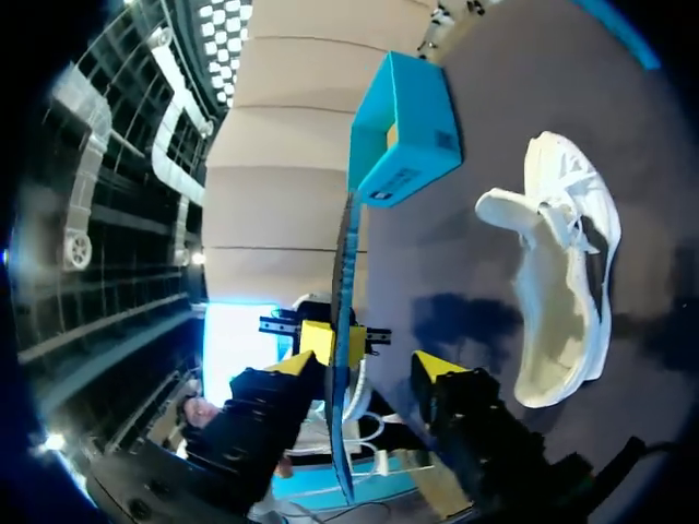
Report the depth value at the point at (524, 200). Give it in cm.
11
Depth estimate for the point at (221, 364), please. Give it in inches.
56
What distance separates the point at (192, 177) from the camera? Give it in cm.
502
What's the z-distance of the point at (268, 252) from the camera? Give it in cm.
178
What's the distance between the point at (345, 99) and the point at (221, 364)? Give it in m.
2.62
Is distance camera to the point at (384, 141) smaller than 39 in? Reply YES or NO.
YES
